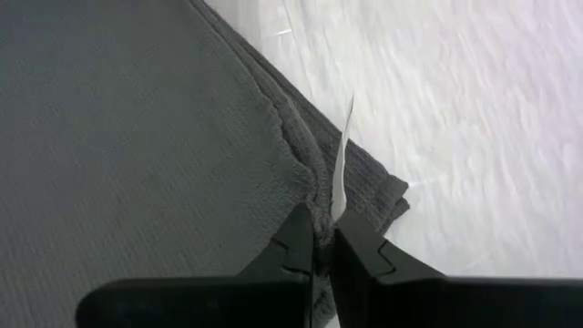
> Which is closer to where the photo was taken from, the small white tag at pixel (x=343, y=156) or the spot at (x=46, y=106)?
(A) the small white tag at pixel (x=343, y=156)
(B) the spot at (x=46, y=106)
A
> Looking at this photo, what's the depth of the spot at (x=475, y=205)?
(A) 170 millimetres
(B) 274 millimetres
A
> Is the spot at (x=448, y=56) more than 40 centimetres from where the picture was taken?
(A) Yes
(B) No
B
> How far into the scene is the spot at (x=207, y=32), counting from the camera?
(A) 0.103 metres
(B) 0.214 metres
B
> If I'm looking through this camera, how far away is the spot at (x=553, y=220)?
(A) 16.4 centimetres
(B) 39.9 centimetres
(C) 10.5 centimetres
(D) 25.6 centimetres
A
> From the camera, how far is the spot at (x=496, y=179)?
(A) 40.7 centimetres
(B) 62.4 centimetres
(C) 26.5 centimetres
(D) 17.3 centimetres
D
